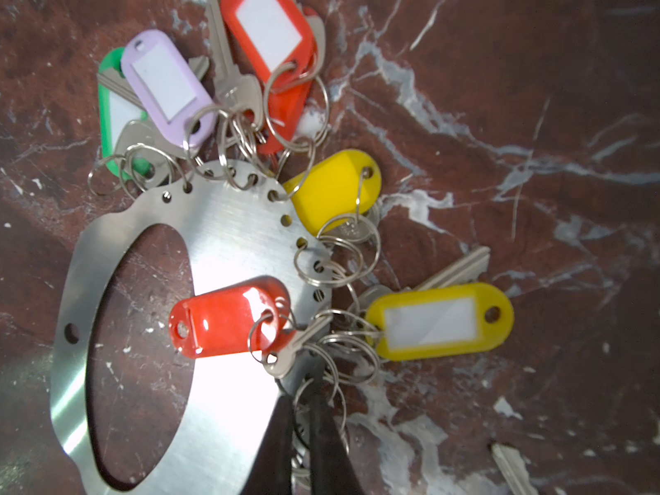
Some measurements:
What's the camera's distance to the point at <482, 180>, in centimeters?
10.2 centimetres
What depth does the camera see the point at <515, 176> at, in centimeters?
10.1 centimetres
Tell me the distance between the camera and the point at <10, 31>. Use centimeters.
10.9 centimetres
